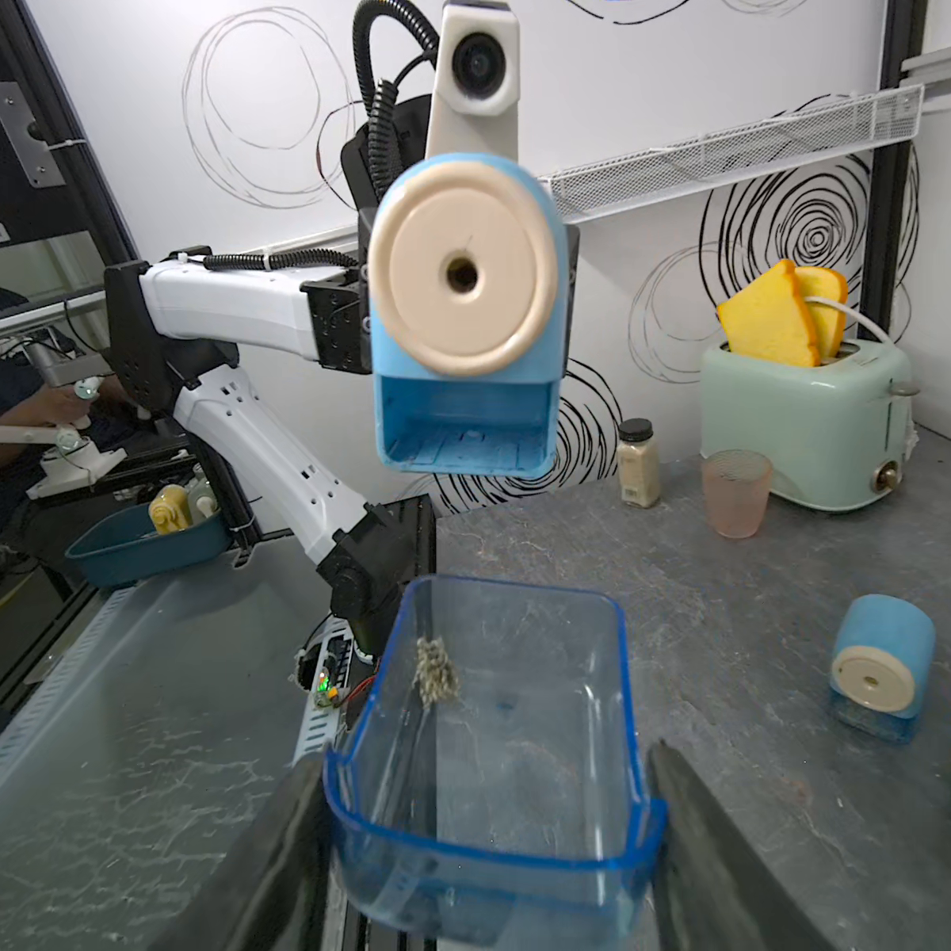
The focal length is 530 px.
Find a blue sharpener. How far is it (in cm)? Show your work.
Position in the image: (883, 648)
Endpoints: (864, 730), (897, 598)
Span in the image = sqrt((897 - 864)^2 + (730 - 598)^2) = 136 px
True span ≈ 9.7 cm
Distance = focal length * true span / span in the image = 530 * 9.7 / 136 = 37.8 cm
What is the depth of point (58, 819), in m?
0.493
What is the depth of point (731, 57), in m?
0.663
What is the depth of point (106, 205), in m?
0.655
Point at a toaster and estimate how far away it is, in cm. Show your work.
Position in the image: (825, 418)
Endpoints: (807, 368), (812, 508)
Span in the image = sqrt((812 - 807)^2 + (508 - 368)^2) = 140 px
True span ≈ 15.3 cm
Distance = focal length * true span / span in the image = 530 * 15.3 / 140 = 57.9 cm
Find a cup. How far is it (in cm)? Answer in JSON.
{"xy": [735, 473], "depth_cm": 63.4}
